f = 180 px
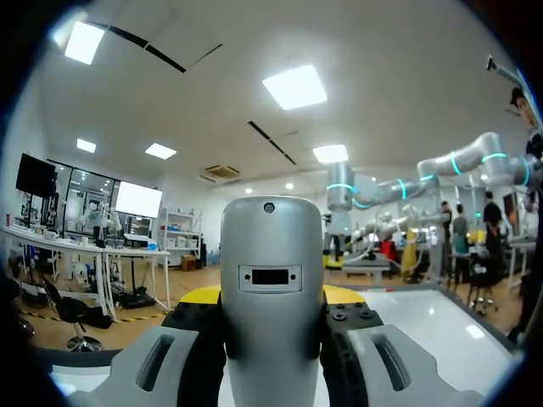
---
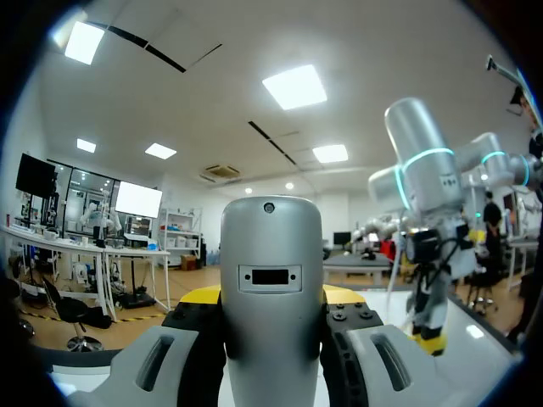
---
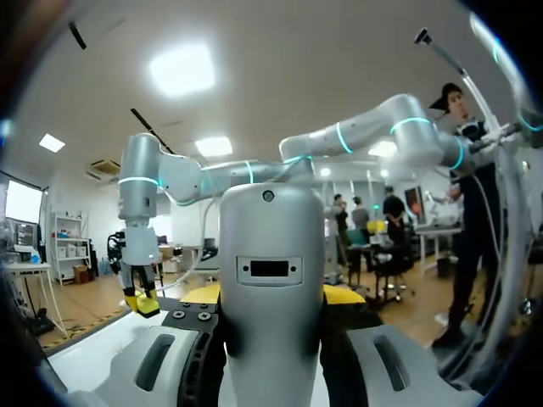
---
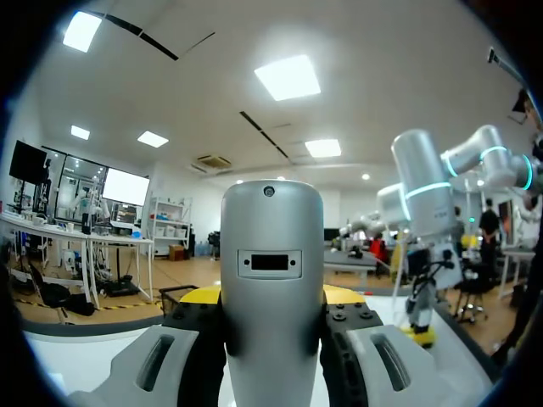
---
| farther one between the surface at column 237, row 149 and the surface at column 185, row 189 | surface at column 185, row 189 |
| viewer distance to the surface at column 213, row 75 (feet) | 5.3 |
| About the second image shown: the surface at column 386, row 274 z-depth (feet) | 11.5 |
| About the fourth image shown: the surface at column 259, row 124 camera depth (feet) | 8.8 |
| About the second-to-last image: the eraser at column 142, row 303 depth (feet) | 0.9 |
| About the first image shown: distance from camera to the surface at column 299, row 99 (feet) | 6.1 |
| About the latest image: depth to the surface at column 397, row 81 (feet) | 4.3 |
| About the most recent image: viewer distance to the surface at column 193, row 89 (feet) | 5.9 |
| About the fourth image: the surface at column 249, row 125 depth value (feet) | 9.0 |
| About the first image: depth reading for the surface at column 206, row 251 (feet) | 16.4 |
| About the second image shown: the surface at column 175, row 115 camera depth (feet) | 7.1 |
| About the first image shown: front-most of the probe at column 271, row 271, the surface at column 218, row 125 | probe at column 271, row 271 |
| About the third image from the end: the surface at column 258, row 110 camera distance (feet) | 7.3 |
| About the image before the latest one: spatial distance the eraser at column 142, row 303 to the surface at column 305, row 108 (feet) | 8.9 |
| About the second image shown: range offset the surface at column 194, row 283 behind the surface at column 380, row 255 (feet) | 3.0 |
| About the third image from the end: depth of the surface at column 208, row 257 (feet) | 16.3 |
